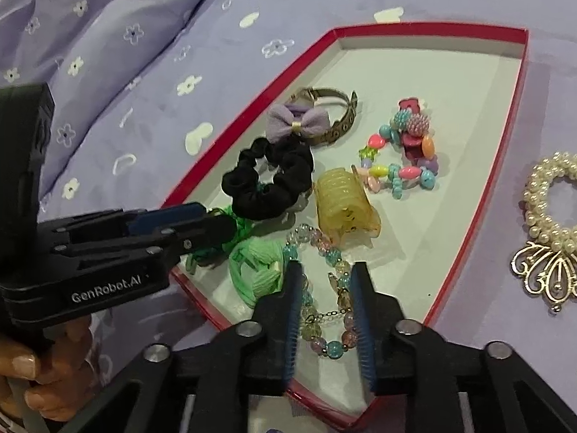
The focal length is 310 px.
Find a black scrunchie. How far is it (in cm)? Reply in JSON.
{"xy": [257, 201], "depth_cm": 18.4}
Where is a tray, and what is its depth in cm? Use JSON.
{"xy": [467, 70], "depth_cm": 22.0}
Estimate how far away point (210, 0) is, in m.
0.566
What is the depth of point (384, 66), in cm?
26.8
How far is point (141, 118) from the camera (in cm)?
40.1
